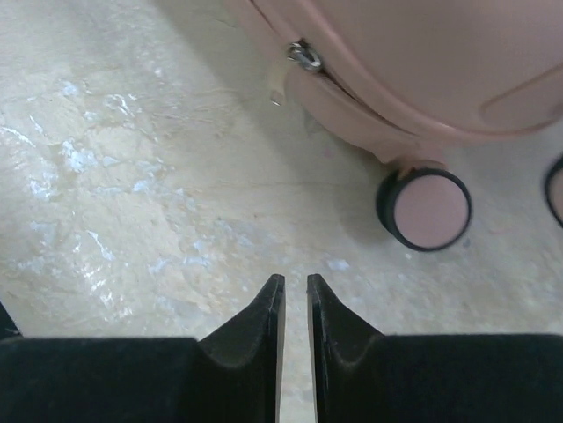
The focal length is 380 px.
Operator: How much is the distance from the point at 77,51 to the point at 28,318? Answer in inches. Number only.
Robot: 7.0
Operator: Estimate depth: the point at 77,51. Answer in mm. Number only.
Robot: 260
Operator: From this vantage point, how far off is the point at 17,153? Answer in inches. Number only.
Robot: 10.0
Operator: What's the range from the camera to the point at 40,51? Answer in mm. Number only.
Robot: 257
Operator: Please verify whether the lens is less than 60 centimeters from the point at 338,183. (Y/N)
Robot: Y
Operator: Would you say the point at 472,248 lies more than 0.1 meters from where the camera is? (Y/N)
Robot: Y
